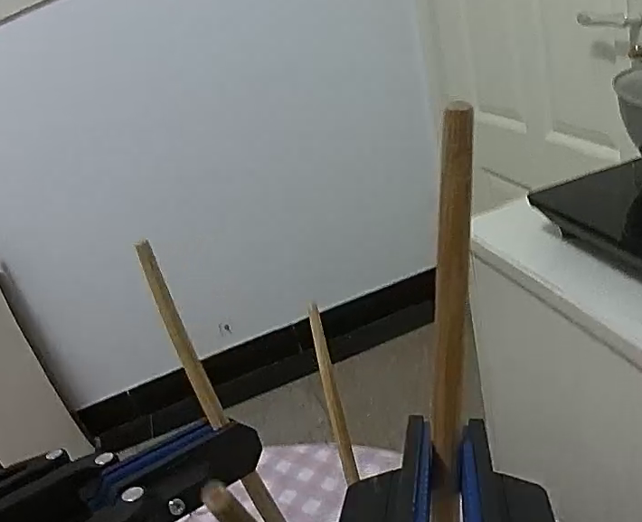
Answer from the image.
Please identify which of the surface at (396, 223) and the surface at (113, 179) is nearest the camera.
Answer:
surface at (113, 179)
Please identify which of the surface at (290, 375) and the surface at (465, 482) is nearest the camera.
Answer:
surface at (465, 482)
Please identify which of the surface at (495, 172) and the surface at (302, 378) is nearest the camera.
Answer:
surface at (495, 172)
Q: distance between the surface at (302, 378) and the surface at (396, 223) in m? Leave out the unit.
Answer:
0.57
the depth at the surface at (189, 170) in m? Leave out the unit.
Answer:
1.54
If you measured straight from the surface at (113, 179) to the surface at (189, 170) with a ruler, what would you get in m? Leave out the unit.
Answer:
0.22
